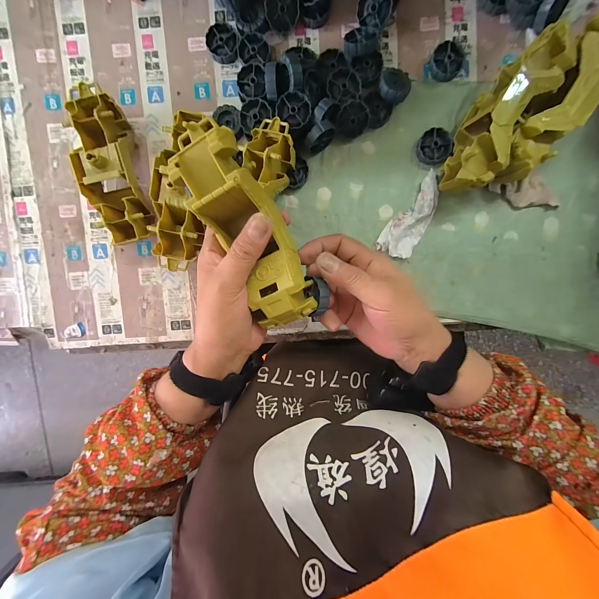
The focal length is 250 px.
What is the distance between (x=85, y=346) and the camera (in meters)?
0.36

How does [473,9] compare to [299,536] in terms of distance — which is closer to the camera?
[299,536]

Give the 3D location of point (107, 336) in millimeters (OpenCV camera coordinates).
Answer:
(-265, 51, 351)

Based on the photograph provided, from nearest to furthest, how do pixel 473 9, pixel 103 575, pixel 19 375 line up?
pixel 103 575
pixel 473 9
pixel 19 375

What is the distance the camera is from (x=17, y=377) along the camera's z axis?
3.852 ft

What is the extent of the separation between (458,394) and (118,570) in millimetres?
307

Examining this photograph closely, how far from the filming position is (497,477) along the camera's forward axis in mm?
182

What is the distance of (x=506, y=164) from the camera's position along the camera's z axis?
0.26 meters

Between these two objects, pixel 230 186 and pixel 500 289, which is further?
pixel 500 289

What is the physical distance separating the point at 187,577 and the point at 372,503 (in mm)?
127

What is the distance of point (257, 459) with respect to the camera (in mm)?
208

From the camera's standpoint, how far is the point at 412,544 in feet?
0.50

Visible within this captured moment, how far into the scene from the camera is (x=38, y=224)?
342 millimetres

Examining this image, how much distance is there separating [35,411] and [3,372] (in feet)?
0.76

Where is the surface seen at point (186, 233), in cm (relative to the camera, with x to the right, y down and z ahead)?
(-12.8, -7.5, 28.9)

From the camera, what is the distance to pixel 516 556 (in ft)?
0.47

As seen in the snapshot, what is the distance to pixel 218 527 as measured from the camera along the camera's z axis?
16.6cm

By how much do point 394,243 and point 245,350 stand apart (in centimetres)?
22.6

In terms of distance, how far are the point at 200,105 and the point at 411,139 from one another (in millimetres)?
272

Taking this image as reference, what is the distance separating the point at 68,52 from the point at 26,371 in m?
1.44

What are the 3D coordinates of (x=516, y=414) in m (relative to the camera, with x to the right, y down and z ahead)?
(0.185, 0.098, 0.216)

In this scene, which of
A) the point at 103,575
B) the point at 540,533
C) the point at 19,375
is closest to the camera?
the point at 540,533

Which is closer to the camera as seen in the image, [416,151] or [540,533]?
[540,533]
